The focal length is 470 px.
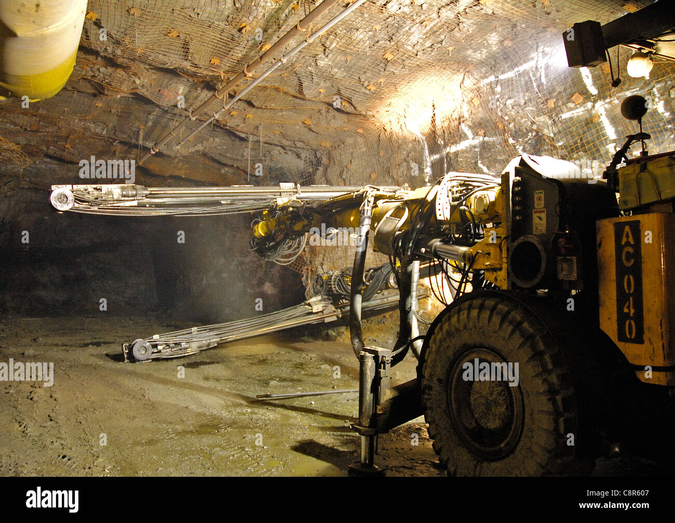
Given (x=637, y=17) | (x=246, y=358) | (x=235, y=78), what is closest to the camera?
(x=637, y=17)

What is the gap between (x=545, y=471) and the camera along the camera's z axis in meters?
2.36

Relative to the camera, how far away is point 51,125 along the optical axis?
934 cm

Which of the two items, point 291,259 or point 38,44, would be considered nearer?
point 38,44

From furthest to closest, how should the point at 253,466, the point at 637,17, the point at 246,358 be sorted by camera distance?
the point at 246,358
the point at 253,466
the point at 637,17

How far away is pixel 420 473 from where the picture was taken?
370 cm

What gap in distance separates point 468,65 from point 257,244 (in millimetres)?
4231

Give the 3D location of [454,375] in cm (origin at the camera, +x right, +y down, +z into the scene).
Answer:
(76, 74, 304)

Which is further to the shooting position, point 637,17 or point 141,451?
point 141,451

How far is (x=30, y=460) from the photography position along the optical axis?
146 inches

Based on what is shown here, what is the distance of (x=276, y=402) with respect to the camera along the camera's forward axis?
18.8 ft

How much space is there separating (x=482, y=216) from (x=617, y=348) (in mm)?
1498

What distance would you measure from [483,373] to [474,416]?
0.31 meters

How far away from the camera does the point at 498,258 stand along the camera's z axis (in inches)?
128

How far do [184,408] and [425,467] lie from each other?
2.79 m

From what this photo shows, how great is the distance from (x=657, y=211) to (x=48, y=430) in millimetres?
5027

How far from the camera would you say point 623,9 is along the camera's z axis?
17.1ft

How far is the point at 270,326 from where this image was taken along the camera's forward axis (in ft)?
26.2

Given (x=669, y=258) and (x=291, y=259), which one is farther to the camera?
(x=291, y=259)

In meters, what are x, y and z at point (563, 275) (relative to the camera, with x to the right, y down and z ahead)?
(1.30, 0.08, 2.69)

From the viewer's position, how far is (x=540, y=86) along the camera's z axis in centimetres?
652

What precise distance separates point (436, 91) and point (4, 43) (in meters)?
6.28

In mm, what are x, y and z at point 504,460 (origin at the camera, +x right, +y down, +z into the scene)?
(937, 1112, 2623)
